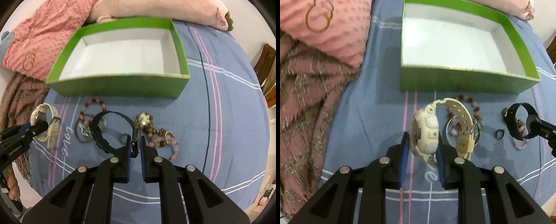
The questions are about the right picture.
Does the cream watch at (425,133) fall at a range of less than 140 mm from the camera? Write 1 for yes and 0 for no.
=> 1
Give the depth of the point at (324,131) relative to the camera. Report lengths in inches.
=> 6.1 in.
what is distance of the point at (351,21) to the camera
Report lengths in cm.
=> 14.7 cm or so.
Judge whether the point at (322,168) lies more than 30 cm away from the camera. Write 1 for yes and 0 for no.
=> 0
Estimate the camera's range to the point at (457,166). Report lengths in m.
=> The depth is 0.072 m.
